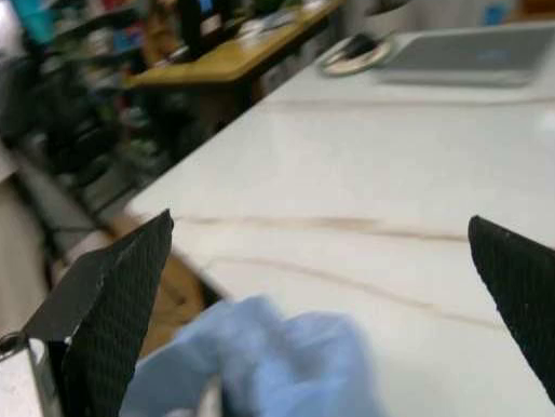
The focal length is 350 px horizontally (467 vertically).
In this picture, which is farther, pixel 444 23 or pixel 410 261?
pixel 444 23

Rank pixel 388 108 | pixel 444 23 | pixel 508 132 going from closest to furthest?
pixel 508 132, pixel 388 108, pixel 444 23

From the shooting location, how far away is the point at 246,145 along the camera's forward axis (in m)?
0.779

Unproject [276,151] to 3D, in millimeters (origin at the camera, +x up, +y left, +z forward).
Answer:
(88, 1, 712)

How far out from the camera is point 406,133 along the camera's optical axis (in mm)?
609

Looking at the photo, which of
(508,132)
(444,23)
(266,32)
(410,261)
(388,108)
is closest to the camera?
(410,261)

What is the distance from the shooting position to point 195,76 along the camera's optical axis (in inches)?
61.72

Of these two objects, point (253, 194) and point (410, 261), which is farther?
point (253, 194)

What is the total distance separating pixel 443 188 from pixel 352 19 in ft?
7.997

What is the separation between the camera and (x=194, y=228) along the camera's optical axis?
0.607 m

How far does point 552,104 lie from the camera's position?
538 mm

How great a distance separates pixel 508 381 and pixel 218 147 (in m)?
0.668

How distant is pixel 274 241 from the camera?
51.3 cm

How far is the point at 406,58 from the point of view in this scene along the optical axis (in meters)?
0.800

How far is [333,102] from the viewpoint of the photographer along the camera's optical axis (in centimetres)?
80.2

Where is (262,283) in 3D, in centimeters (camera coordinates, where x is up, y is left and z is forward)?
(-7.4, 1.9, 46.0)

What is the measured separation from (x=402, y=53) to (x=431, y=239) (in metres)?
0.537

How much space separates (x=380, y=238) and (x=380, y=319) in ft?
0.348

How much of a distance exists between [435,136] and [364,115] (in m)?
0.168

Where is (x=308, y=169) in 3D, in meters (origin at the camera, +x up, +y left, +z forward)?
(0.054, -0.056, 0.629)

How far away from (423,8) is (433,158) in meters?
2.325

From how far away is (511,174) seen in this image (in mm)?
456
